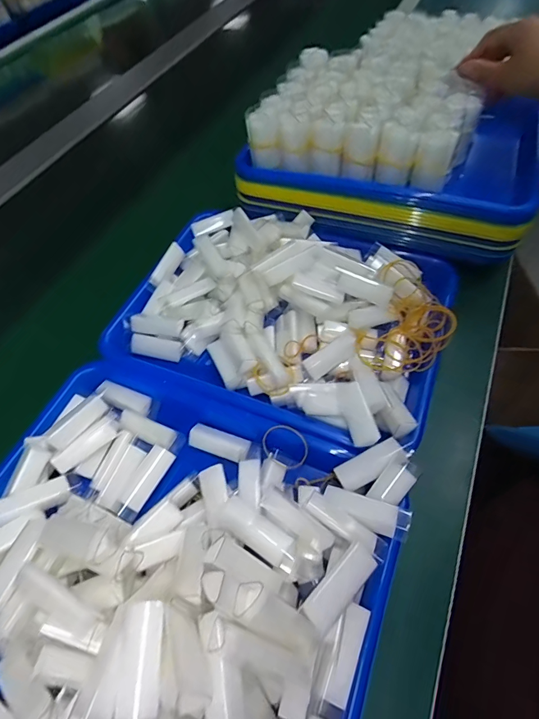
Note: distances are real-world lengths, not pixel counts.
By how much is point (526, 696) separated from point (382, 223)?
1.590ft

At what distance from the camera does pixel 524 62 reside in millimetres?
387

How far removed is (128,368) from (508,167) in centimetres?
61.5

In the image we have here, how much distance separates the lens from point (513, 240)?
406mm

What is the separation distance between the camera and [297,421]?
34.0 centimetres

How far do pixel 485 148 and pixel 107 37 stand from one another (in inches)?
65.98

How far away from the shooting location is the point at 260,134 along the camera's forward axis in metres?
0.422

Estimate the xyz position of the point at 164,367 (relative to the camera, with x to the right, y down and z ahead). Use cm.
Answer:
(-10.6, 0.8, 39.3)

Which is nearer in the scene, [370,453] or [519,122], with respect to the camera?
[370,453]

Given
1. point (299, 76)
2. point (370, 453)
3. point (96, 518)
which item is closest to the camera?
point (96, 518)

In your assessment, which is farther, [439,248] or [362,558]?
[439,248]

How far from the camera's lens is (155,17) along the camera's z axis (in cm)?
134.4

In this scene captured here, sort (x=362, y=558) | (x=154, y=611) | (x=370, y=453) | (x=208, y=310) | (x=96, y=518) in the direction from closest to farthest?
(x=154, y=611)
(x=362, y=558)
(x=96, y=518)
(x=370, y=453)
(x=208, y=310)

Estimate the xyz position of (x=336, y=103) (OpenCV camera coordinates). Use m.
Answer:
(0.072, -0.275, 0.415)

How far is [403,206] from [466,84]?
0.159 metres

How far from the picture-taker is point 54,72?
1118mm

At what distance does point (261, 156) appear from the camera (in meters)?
0.439

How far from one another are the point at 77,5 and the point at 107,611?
159.2 centimetres

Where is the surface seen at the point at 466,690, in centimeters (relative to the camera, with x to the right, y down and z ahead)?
(19.0, 31.9, 37.3)

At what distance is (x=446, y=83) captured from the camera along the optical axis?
1.425ft

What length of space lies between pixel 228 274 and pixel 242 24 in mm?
1276

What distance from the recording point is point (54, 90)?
114.5cm

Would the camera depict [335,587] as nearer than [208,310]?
Yes
